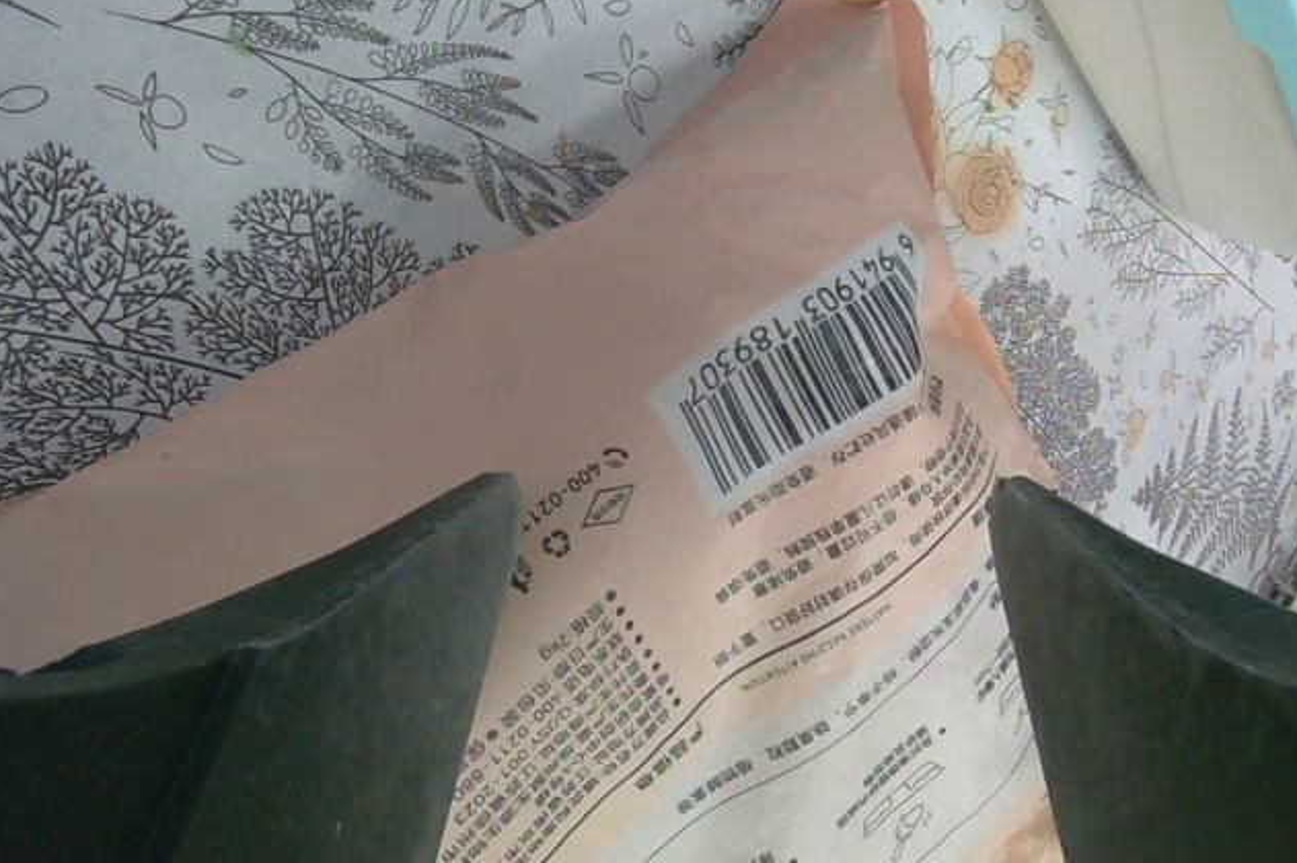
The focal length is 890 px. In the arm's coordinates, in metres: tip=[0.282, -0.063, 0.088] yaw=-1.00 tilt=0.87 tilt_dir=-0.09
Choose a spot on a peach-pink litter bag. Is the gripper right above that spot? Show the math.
Peach-pink litter bag: at (718, 368)
Where the gripper would land: (682, 454)
Offset right in the picture ≈ 0.010 m
Offset up in the picture ≈ 0.015 m
Picture right, in the arm's axes = (cos(yaw), sin(yaw)) = (cos(-1.00), sin(-1.00)) = (0.540, -0.841)
Picture up, in the arm's axes = (-sin(yaw), cos(yaw)) = (0.841, 0.540)
Move = offset right × picture right + offset up × picture up = 0.010 × (0.540, -0.841) + 0.015 × (0.841, 0.540) = (0.018, 0.000) m
Goal = tip + move = (0.282, -0.063) + (0.018, 0.000) = (0.300, -0.063) m
Distance to move = √(0.018² + 0.000²) = 0.018 m
Lined up (within 0.02 m)? 0.018 < 0.02, so yes
